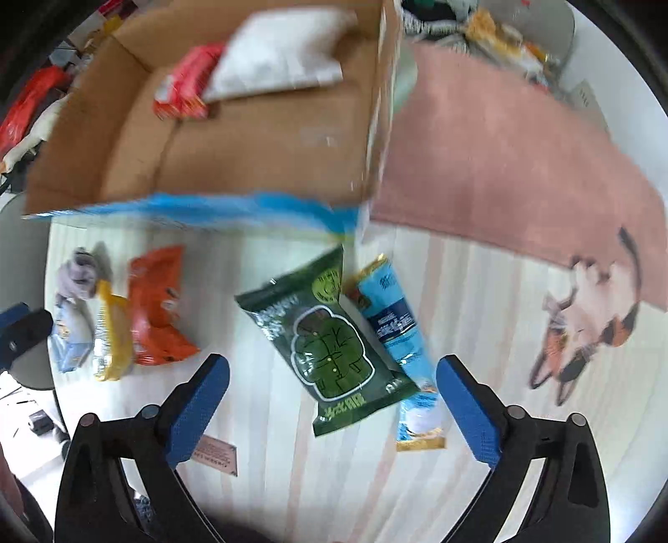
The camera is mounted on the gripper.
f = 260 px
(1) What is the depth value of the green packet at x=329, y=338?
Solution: About 16.1 cm
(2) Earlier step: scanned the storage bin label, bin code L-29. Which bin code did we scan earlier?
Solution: The bin code scanned earlier was L-29.
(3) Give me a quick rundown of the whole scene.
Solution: A gripper with two blue-padded fingers is over a pale striped table with colourful packets on it. An open cardboard box sits at the far side with a couple of packs inside, and a pink cloth covers the right side of the table. More clutter is visible around the edges.
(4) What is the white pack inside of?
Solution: The white pack is in the open cardboard box, next to a red packet.
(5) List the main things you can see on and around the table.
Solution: I can see a cardboard box, several snack-style packets, a pink cloth, a small paper label and a small animal-like figure.
